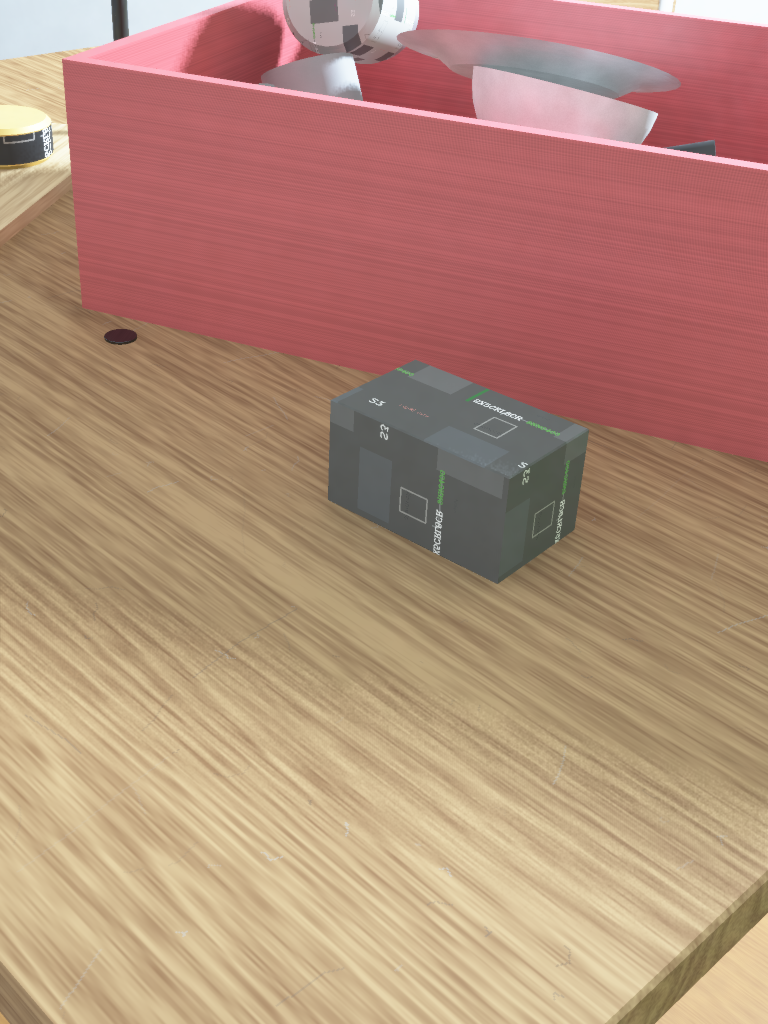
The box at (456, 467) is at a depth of 64 centimeters.
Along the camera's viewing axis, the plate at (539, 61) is 90 centimeters out.
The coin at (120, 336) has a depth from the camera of 87 centimeters.
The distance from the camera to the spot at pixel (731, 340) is 74 centimeters.
